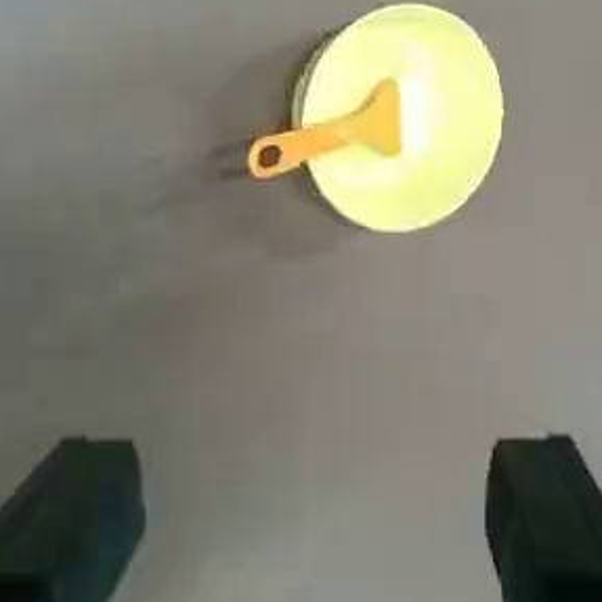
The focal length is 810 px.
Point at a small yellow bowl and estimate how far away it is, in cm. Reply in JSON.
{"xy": [416, 45], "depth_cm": 45.5}
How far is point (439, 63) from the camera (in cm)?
45.9
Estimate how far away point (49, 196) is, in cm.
39.2
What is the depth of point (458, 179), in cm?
45.7
